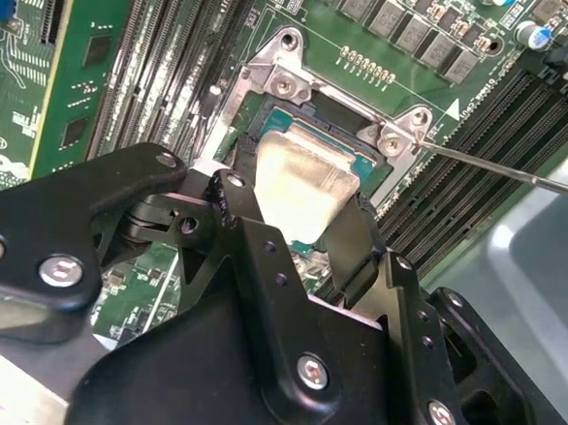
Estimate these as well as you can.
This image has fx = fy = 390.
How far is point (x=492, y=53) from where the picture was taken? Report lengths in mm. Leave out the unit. 131
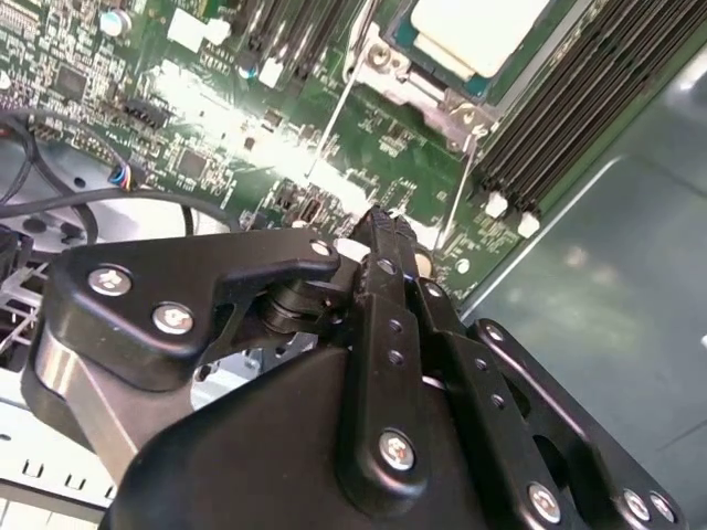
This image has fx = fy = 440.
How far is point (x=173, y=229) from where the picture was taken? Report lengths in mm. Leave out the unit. 240
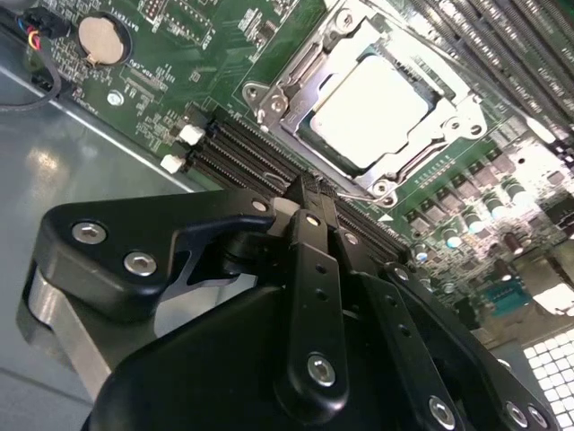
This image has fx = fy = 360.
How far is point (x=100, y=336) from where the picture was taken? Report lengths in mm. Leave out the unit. 64
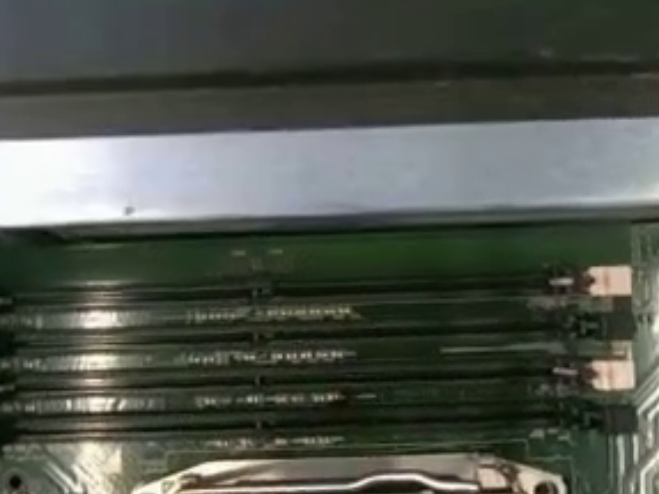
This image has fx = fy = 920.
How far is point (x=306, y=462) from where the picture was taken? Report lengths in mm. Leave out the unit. 212
